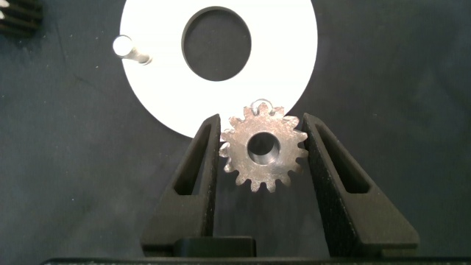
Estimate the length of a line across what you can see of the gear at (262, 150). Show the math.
Real size ≈ 3.6 cm
Edge pixels: (250, 179), (281, 107)
Apparent size = √((281 - 250)² + (179 - 107)²) = 78 px
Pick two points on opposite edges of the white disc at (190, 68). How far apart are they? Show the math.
Real size ≈ 13.5 cm
Edge pixels: (124, 68), (312, 68)
Apparent size = 312 - 124 = 188 px
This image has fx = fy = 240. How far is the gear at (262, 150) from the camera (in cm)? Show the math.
Depth = focal length · real size / apparent size = 240 · 3.6 / 78 = 11.1 cm
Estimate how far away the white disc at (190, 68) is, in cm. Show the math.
Depth = focal length · real size / apparent size = 240 · 13.5 / 188 = 17.2 cm
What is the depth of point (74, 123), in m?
0.190
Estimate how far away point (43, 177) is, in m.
0.199
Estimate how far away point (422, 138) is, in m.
0.177
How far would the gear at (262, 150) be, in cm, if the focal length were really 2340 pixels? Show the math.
Depth = focal length · real size / apparent size = 2340 · 3.6 / 78 = 108.0 cm
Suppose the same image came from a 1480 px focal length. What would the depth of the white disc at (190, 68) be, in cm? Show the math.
Depth = focal length · real size / apparent size = 1480 · 13.5 / 188 = 106.3 cm
